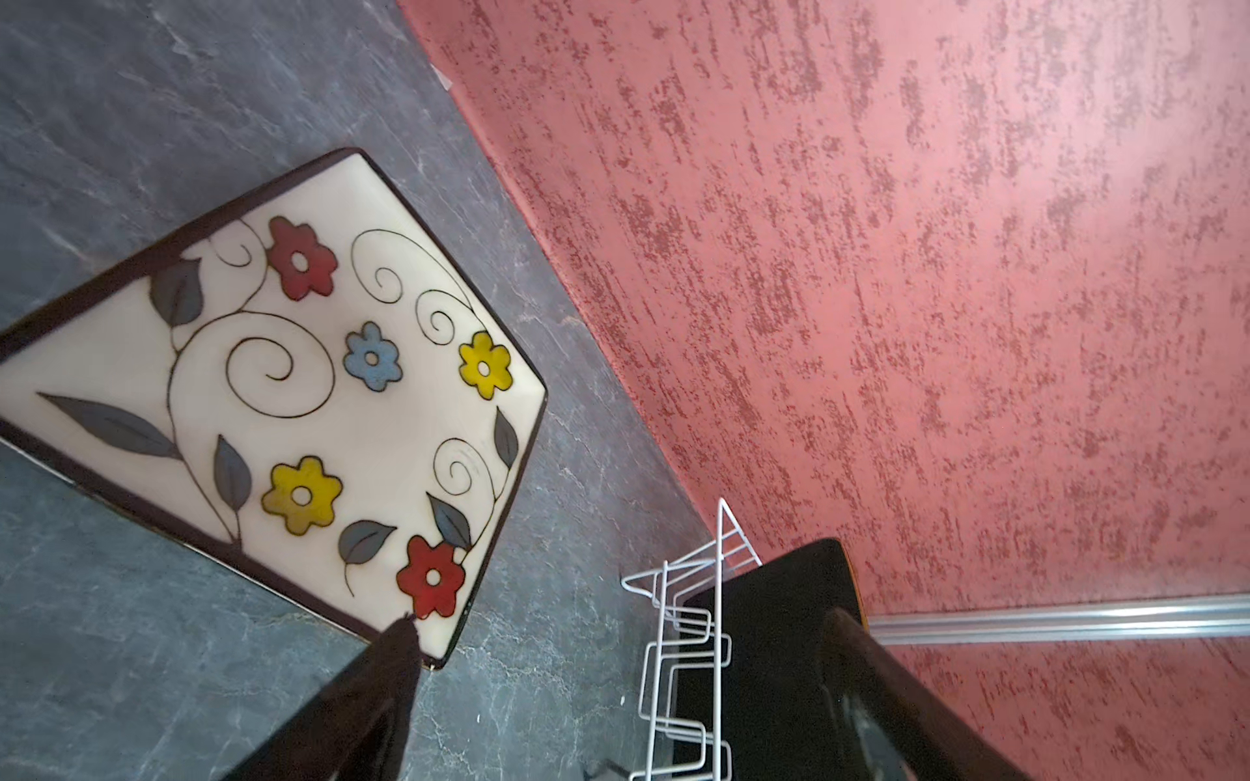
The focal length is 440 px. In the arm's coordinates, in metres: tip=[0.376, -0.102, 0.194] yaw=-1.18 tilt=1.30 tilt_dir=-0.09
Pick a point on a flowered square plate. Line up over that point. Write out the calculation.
Flowered square plate: pixel (280, 386)
Where the gripper would land: (209, 663)
Gap right in the image ≈ -0.019 m, after correcting for the viewing angle (in raw pixels, the point is right of the landing spot)
Gap up in the image ≈ 0.107 m
Image right, in the arm's axes = (cos(yaw), sin(yaw)) = (cos(-1.18), sin(-1.18)) = (0.381, -0.925)
Image up, in the arm's axes = (-sin(yaw), cos(yaw)) = (0.925, 0.381)
Move = gap right × image right + gap up × image up = -0.019 × (0.381, -0.925) + 0.107 × (0.925, 0.381) = (0.092, 0.058) m
Target = tip + move = (0.376, -0.102) + (0.092, 0.058) = (0.468, -0.044) m
Distance to move = √(0.092² + 0.058²) = 0.109 m
Already lined up (within 0.02 m)? 0.109 ≥ 0.02, so no
